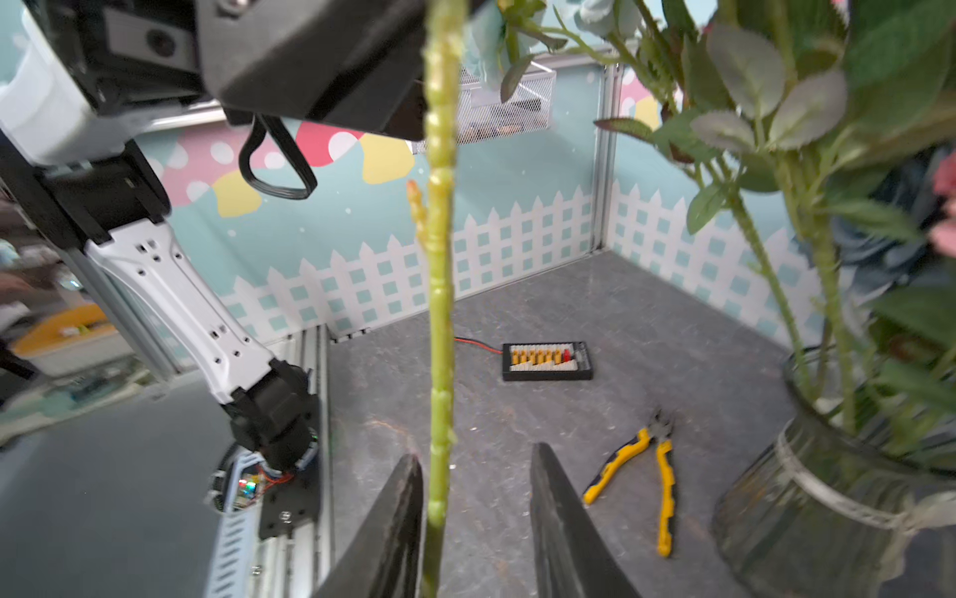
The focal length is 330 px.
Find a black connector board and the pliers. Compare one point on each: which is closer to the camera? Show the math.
Black connector board: pixel (533, 360), depth: about 56.4 cm
Pliers: pixel (658, 428), depth: about 43.7 cm
Depths: 43.7 < 56.4
Closer: pliers
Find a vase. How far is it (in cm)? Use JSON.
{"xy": [821, 516], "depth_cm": 24.1}
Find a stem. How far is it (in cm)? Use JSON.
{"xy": [446, 140], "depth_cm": 6.2}
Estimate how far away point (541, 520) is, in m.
0.084
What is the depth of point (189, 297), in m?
0.357
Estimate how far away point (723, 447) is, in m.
0.422
